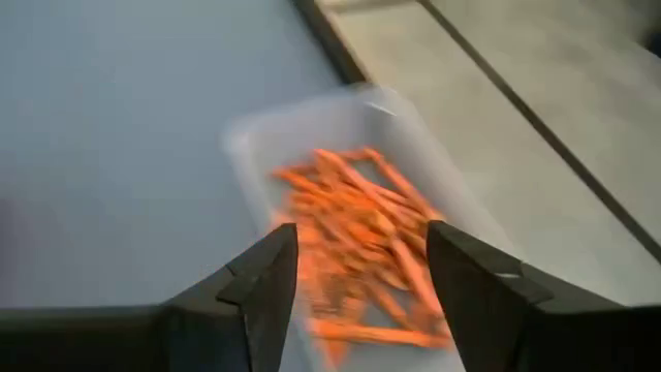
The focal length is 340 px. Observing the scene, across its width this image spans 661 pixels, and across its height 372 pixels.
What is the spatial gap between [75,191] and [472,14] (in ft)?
6.96

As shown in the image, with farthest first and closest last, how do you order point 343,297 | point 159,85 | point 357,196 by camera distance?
point 159,85 → point 357,196 → point 343,297

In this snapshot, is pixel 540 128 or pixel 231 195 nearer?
pixel 231 195

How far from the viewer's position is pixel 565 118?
1514mm

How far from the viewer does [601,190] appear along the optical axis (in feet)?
4.42

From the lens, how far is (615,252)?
122.5 centimetres

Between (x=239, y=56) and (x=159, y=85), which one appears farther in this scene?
(x=239, y=56)

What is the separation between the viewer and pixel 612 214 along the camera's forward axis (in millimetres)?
1307

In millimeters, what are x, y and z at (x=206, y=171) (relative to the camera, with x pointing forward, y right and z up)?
(272, -101, 13)

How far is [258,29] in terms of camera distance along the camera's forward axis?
1.196 ft

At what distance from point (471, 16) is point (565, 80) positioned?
605 mm

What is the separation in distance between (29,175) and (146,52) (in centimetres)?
15.3

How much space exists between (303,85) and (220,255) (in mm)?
182

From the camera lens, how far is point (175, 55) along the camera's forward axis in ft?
1.09

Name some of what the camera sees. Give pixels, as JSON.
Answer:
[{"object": "clear tray", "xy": [258, 140]}]

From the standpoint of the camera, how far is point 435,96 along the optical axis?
1520 mm

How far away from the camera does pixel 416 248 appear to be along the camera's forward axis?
0.23 m

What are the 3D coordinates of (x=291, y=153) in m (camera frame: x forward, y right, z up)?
(0.260, -0.030, 0.025)
